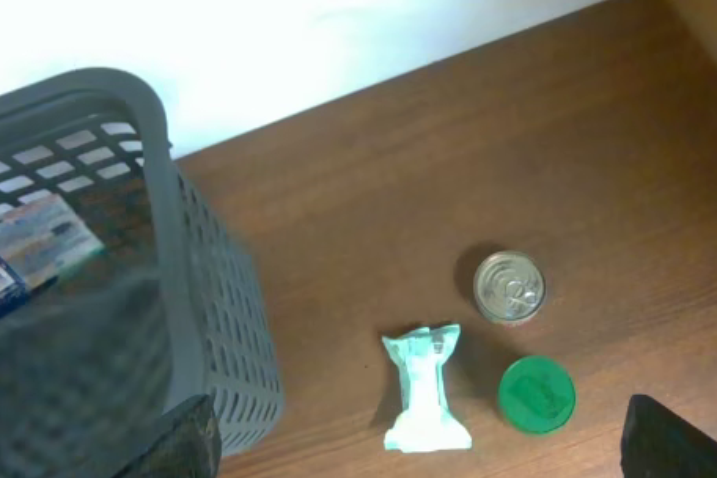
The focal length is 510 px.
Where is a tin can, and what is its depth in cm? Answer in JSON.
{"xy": [510, 285], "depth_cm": 53.1}
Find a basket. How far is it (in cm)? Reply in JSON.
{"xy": [66, 139], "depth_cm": 40.3}
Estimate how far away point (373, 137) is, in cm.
65.5
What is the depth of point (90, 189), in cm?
45.7
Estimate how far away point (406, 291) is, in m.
0.57
